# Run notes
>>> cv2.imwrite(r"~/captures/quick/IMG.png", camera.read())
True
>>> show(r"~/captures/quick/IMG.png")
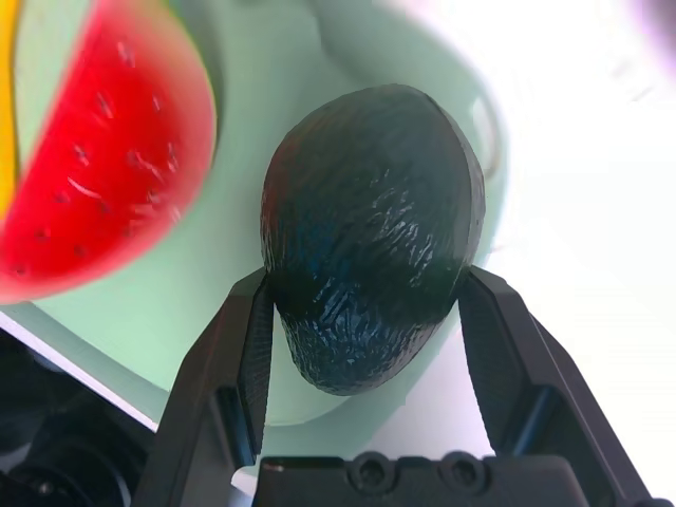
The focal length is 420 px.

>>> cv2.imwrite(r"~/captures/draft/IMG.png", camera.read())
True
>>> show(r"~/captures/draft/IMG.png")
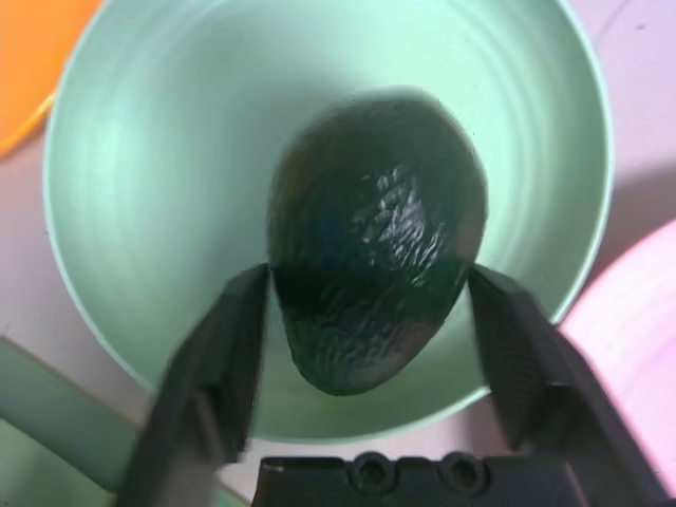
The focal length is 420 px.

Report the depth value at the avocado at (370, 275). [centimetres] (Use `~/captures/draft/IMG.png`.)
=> About 10.7 cm from the camera.
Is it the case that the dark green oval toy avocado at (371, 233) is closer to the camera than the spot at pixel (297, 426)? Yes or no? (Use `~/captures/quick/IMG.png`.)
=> yes
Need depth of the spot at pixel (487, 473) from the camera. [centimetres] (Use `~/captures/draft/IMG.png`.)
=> About 6.6 cm from the camera.
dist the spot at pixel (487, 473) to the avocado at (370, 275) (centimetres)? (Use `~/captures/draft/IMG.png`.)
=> Around 5.3 cm.
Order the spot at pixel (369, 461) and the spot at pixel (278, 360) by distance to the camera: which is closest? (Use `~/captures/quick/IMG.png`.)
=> Going with the spot at pixel (369, 461).
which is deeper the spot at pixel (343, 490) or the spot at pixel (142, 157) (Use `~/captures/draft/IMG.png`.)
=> The spot at pixel (142, 157) is the farther one.
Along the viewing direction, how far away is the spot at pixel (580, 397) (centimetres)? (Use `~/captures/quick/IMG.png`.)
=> I'd say 7.7 cm.
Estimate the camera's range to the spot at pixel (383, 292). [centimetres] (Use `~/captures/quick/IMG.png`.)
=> Approximately 10.0 cm.
